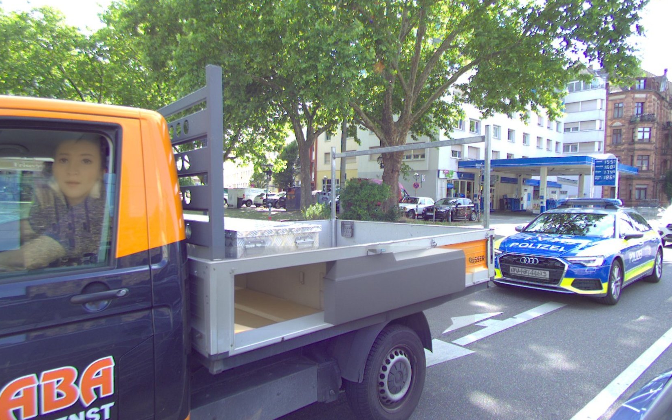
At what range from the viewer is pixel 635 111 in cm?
5553

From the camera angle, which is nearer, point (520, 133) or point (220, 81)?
point (220, 81)

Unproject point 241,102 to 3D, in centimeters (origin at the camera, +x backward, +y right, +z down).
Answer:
(-170, -41, -44)

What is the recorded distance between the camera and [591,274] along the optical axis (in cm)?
617

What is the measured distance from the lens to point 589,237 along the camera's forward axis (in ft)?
22.2

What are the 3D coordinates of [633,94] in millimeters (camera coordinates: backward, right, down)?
(-55492, 38739, -14590)

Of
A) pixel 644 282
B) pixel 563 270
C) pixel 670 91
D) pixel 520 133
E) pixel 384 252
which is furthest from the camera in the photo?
pixel 670 91

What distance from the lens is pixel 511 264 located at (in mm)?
6738

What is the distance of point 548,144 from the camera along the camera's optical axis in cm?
5576

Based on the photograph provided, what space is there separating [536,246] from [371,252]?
3.67 meters

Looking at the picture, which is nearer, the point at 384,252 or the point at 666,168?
the point at 384,252

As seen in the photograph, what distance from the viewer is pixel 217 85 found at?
1.76 meters

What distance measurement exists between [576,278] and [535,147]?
52.4m

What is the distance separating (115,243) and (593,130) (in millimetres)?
66635

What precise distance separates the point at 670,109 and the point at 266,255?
75486 millimetres

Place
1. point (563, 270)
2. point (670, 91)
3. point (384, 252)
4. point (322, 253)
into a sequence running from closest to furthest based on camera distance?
point (384, 252) → point (322, 253) → point (563, 270) → point (670, 91)

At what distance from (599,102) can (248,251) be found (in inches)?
2597

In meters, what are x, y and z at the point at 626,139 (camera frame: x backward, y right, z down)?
(-56.00, 38.24, -9.02)

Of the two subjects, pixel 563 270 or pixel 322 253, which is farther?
pixel 563 270

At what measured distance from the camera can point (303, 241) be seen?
459 centimetres

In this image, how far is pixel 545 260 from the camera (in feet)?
21.4

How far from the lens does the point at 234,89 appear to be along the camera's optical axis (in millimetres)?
1674

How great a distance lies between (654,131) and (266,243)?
65904 millimetres
